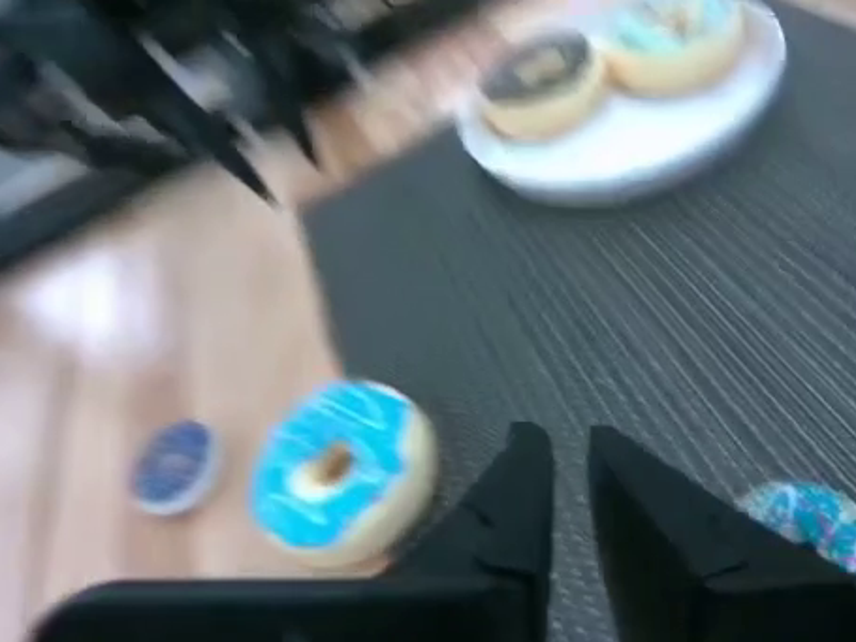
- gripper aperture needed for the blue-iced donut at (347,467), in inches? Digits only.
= 3.0
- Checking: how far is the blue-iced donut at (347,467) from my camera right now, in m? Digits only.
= 0.259
